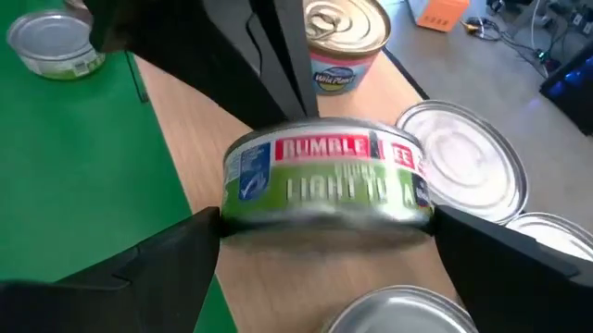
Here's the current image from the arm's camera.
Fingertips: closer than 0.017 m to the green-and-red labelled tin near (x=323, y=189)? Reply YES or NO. NO
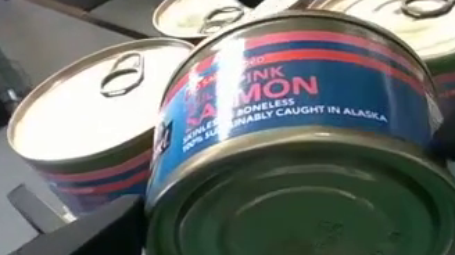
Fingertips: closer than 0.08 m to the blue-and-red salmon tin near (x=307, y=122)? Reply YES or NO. YES
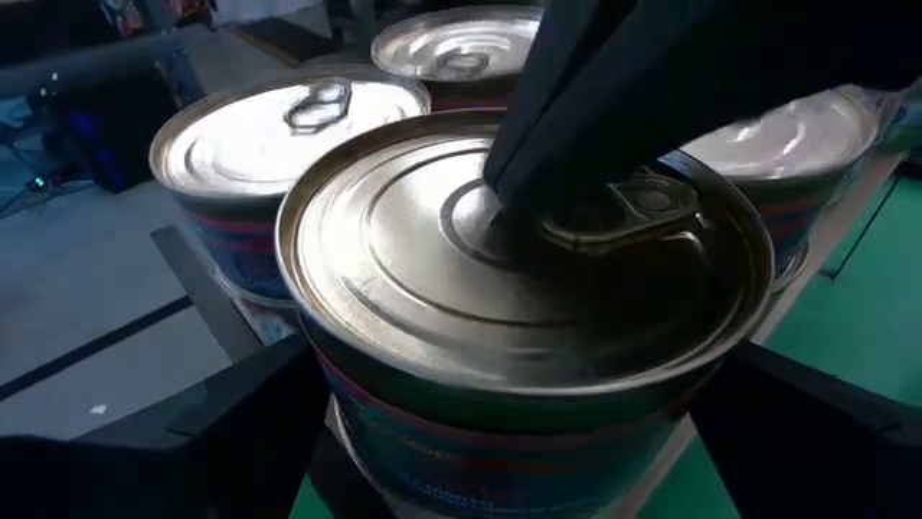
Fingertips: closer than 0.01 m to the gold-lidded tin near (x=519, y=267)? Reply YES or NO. NO
